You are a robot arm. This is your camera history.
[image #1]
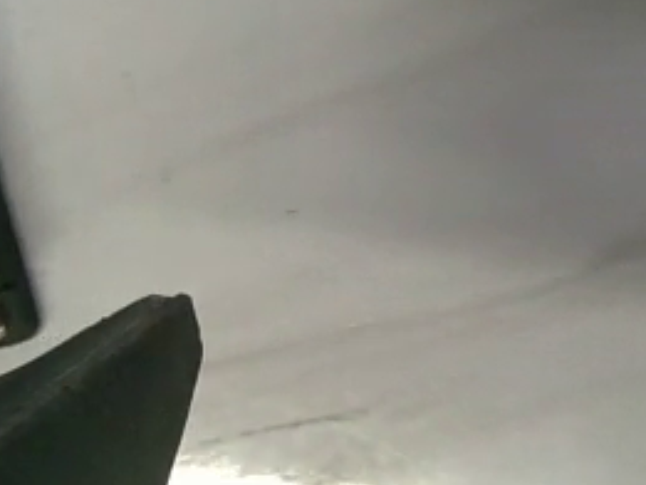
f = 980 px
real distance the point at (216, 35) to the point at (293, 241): 4.6 centimeters
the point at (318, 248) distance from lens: 20.9 centimeters
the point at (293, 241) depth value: 21.0 centimeters
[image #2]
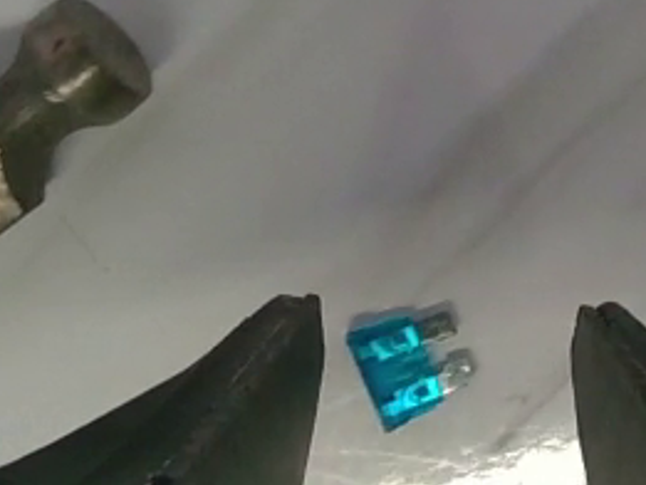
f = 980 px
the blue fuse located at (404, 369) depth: 17.3 centimeters
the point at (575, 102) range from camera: 16.0 centimeters
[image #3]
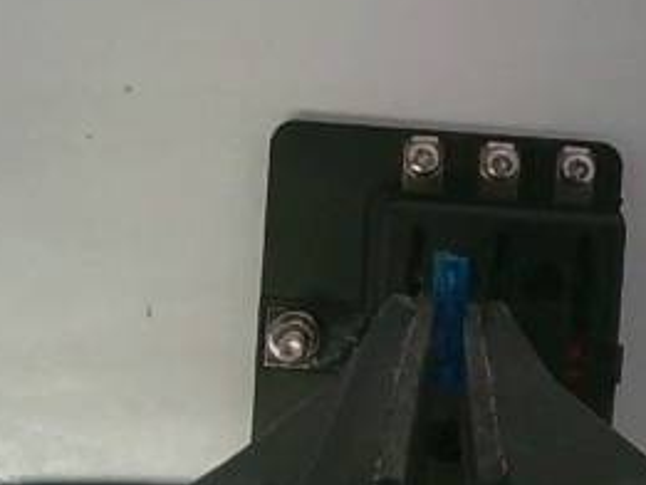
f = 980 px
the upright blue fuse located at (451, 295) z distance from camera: 14.8 centimeters
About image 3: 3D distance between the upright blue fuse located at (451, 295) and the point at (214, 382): 7.0 centimeters
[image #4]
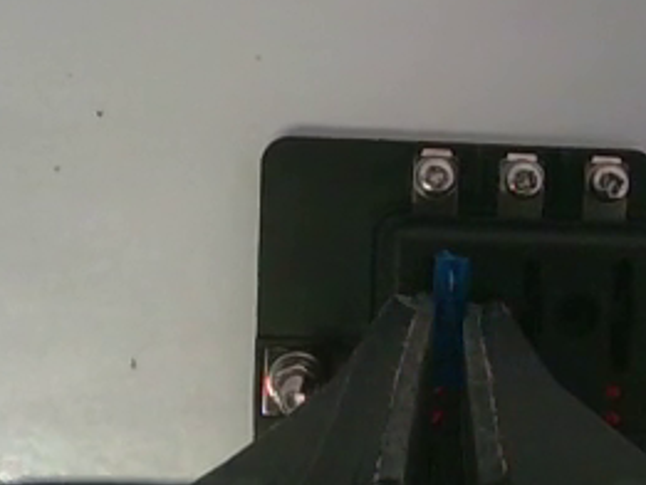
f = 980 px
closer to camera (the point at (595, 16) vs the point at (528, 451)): the point at (528, 451)
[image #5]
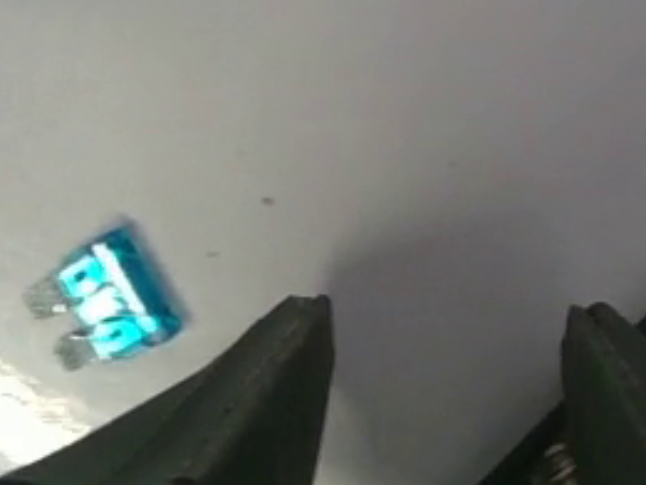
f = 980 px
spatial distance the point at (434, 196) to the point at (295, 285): 2.6 centimeters
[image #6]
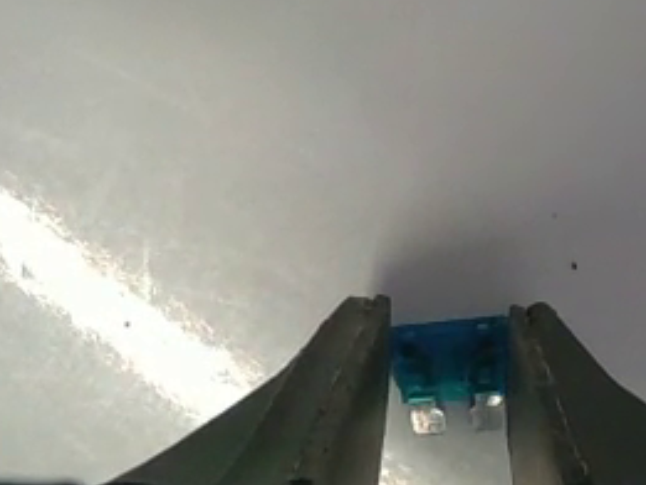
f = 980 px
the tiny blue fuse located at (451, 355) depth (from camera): 15.0 centimeters
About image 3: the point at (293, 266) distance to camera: 19.5 centimeters
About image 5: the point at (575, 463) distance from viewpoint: 14.2 centimeters
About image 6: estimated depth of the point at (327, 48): 14.6 centimeters
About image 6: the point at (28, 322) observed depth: 16.5 centimeters
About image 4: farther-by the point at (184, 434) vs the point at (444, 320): 3.1 centimeters
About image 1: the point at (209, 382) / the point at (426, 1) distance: 9.5 centimeters
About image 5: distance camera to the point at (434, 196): 15.1 centimeters
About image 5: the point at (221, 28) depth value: 15.0 centimeters
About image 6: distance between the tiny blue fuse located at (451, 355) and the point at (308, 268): 2.6 centimeters
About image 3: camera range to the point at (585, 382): 17.8 centimeters
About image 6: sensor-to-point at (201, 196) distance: 15.5 centimeters
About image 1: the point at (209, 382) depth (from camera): 22.1 centimeters
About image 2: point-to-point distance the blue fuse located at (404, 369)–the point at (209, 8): 7.0 centimeters
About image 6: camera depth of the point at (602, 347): 14.9 centimeters
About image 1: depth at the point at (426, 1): 19.4 centimeters
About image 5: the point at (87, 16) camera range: 15.2 centimeters
